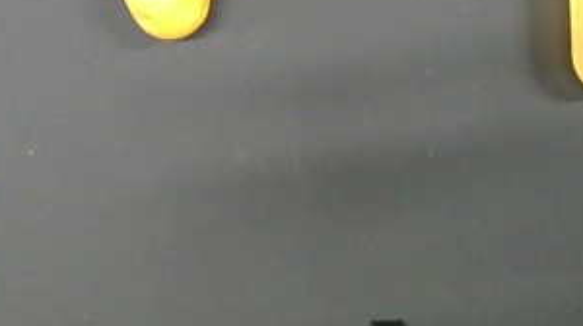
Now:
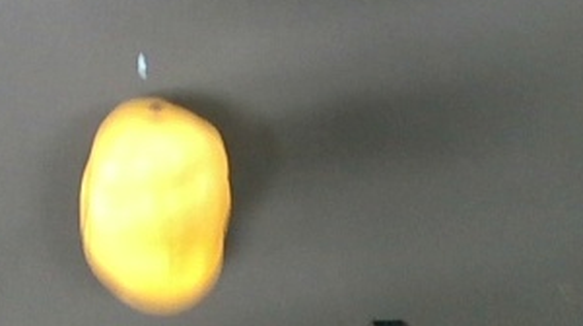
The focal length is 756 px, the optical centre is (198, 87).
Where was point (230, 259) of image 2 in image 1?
[211, 28]
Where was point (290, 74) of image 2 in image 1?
out of view
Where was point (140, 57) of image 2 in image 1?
out of view
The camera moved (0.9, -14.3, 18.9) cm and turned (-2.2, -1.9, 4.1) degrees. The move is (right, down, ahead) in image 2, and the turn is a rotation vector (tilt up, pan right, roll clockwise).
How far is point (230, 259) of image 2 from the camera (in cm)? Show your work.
Match in image 1: (211, 28)
Lens distortion: small
With the camera's turn undone = (211, 28) rotated by (2.2, 1.9, -4.1) degrees = (231, -3)
Disparity in y = -3 - 259 = -262 px
Pixels from centre = -3 - 87 = -90 px
Depth = (focal length × move down - pixels from centre × move ahead) / disparity = (756 × (-14.3) - (-90) × 18.9) / (-262) = (-10810.8 - (-1701)) / (-262) = -9109.8 / (-262) = 34.8 cm
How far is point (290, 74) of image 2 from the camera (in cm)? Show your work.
Match in image 1: out of view, so can't triangulate
Estimated depth ≈ 32.5 cm
